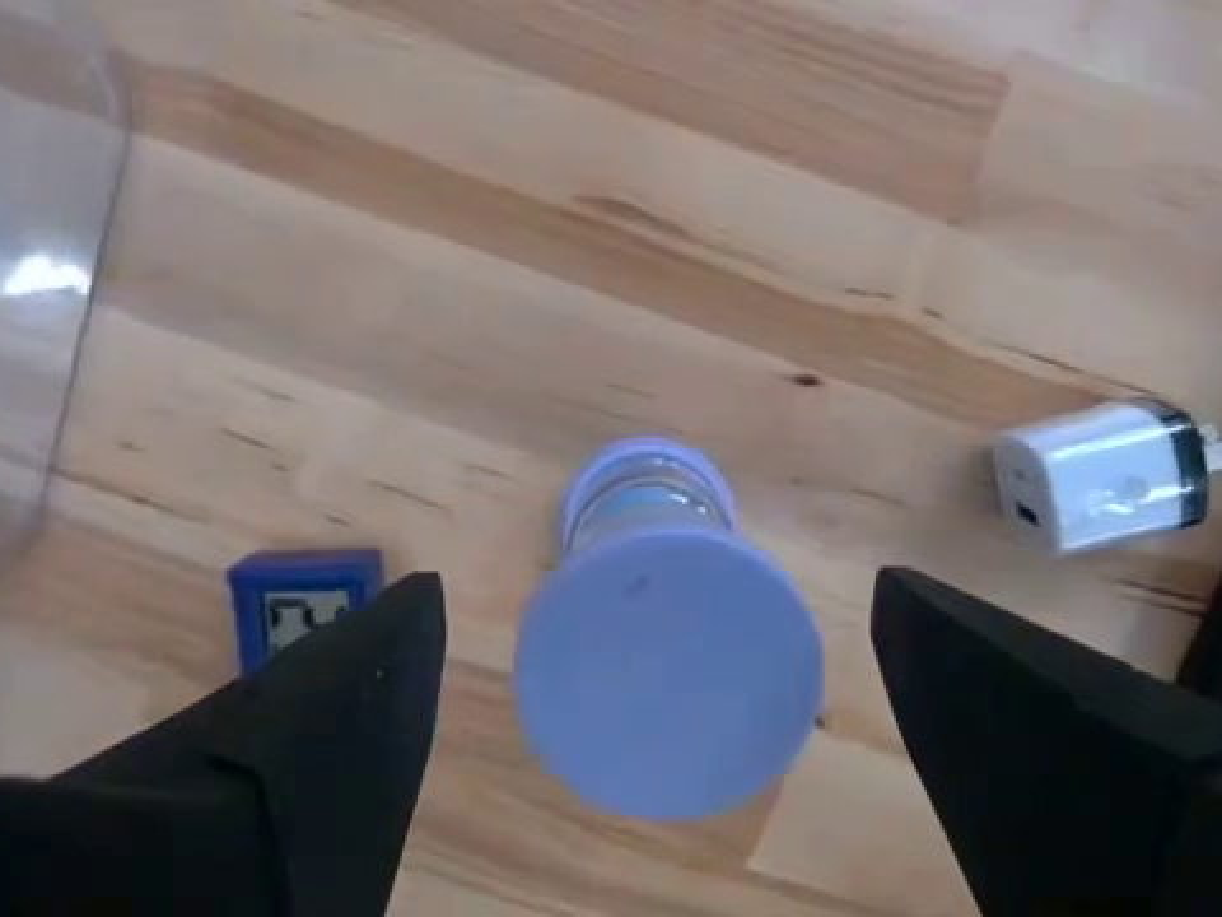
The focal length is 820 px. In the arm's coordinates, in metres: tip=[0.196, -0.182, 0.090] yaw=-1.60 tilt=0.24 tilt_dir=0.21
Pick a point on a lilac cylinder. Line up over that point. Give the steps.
Lilac cylinder: at (668, 645)
Where the gripper would land: (676, 598)
Offset right in the picture ≈ -0.001 m
Offset up in the picture ≈ -0.007 m
Picture right, in the arm's axes = (cos(yaw), sin(yaw)) = (cos(-1.60), sin(-1.60)) = (-0.029, -1.000)
Picture up, in the arm's axes = (-sin(yaw), cos(yaw)) = (1.000, -0.029)
Move = offset right × picture right + offset up × picture up = -0.001 × (-0.029, -1.000) + (-0.007) × (1.000, -0.029) = (-0.007, 0.001) m
Target = tip + move = (0.196, -0.182) + (-0.007, 0.001) = (0.189, -0.181) m
Length of the move = √((-0.007)² + 0.001²) = 0.007 m
Lined up before moving (within 0.02 m)? 0.007 < 0.02, so yes
